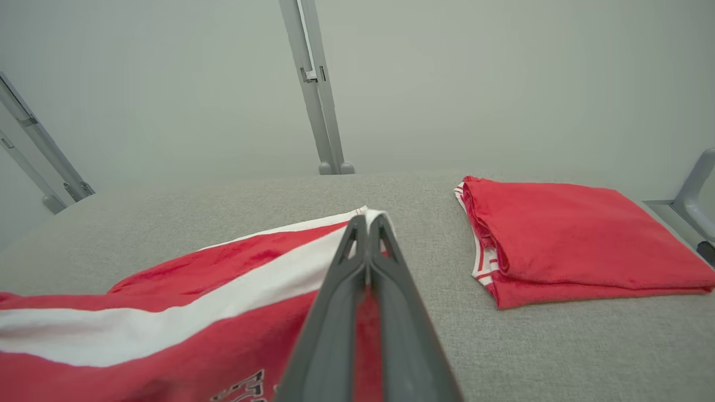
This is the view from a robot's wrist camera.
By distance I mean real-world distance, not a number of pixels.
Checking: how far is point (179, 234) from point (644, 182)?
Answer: 107.1 centimeters.
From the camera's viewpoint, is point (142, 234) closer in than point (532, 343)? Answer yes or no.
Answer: No.
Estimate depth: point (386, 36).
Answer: 60.1 centimeters.
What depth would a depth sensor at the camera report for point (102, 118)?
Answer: 86.0 centimeters.
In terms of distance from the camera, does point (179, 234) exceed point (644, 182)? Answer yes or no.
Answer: No.
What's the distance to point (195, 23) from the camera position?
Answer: 65.2 centimeters.
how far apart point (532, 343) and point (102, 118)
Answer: 122.6 centimeters.
